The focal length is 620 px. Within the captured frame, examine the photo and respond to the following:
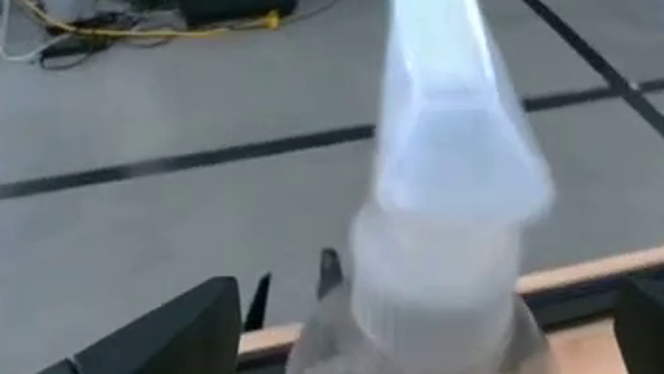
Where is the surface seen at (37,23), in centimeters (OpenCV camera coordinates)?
(-123.2, -68.5, 271.3)

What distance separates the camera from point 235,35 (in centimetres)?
259.1

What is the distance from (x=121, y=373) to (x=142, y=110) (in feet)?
7.34

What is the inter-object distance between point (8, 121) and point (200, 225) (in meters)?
0.93

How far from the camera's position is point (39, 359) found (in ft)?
4.64

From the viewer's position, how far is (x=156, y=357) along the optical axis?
0.07 metres

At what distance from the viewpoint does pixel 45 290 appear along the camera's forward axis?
5.185ft

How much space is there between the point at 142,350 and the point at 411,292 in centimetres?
4.8

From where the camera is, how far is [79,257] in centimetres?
165.7

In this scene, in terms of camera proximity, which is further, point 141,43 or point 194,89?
point 141,43

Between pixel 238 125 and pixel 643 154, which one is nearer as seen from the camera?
pixel 643 154

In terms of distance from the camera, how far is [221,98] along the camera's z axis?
7.310 ft

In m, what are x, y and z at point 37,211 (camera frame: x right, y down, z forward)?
(-0.826, 0.071, 1.812)

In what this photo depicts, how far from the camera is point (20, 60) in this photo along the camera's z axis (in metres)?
2.53

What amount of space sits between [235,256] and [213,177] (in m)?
0.35

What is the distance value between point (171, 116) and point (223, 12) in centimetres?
70.2

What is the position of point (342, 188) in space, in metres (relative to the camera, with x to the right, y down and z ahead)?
(0.034, 0.006, 1.804)

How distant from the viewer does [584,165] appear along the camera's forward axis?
5.948 ft

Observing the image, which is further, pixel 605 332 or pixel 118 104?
pixel 118 104

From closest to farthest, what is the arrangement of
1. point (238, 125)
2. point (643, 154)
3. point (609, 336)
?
point (609, 336), point (643, 154), point (238, 125)

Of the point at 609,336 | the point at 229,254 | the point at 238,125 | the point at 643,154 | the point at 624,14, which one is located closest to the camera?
the point at 609,336

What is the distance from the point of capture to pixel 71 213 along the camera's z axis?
1796 mm

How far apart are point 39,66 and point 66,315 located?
1.33 m
